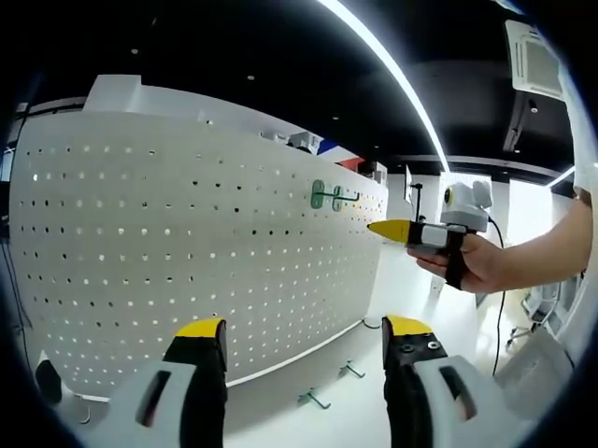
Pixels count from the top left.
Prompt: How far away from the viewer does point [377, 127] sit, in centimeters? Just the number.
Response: 320.0

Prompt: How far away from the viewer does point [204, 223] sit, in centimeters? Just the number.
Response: 19.0

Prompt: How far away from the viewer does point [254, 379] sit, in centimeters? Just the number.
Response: 25.8

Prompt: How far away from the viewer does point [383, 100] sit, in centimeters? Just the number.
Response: 235.2

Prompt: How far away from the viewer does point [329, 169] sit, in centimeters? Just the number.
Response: 30.7

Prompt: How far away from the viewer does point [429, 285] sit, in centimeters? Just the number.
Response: 79.6

